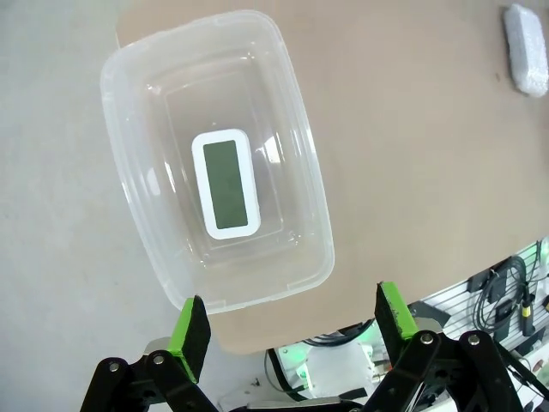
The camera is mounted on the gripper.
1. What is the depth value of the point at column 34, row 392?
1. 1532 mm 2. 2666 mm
1
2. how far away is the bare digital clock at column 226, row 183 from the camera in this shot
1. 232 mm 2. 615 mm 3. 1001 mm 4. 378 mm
4
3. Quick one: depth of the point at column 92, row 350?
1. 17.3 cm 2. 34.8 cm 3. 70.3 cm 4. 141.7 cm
4
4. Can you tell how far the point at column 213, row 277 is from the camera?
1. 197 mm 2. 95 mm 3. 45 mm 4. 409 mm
4
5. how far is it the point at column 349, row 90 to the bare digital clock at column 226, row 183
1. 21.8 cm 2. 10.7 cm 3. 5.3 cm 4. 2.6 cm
1
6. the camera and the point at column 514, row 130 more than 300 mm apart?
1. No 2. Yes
2
